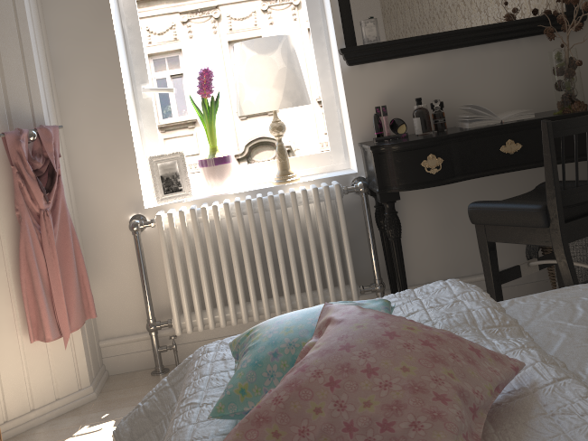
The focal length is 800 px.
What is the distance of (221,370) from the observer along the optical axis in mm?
1732

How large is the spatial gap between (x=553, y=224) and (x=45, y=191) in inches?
72.9

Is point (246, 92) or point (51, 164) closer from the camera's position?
point (51, 164)

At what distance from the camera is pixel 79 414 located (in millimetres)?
3158

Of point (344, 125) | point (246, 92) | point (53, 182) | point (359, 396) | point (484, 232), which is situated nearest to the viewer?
point (359, 396)

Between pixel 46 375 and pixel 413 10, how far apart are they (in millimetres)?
2138

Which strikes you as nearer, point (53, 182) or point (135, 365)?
point (53, 182)

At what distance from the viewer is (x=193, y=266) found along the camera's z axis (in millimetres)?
3423

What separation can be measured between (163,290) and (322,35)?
137cm

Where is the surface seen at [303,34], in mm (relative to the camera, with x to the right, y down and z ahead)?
(47, -872, 3683)

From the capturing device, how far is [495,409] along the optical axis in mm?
1297

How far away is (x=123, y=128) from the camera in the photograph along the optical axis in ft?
11.3

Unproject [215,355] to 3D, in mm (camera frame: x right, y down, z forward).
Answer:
(-178, 302, 1851)

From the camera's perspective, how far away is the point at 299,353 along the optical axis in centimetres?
143

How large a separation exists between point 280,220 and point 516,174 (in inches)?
42.1

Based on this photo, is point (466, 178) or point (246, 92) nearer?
point (466, 178)

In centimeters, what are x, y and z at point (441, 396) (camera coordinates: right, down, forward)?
(21, 24, 115)

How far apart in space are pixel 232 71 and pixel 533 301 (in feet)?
7.01

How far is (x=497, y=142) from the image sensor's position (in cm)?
316

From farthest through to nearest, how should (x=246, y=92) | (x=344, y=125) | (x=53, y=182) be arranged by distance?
1. (x=344, y=125)
2. (x=246, y=92)
3. (x=53, y=182)

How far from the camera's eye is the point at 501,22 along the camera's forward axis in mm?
3467

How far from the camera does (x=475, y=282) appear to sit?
11.9 feet

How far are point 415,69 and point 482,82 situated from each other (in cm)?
31
